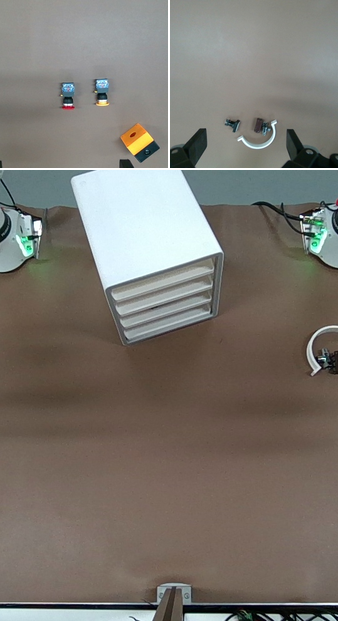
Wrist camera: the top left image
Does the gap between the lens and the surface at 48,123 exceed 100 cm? No
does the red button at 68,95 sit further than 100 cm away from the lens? No
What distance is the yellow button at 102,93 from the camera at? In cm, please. 57.6
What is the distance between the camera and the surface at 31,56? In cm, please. 56.5
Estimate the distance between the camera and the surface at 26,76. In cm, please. 57.3
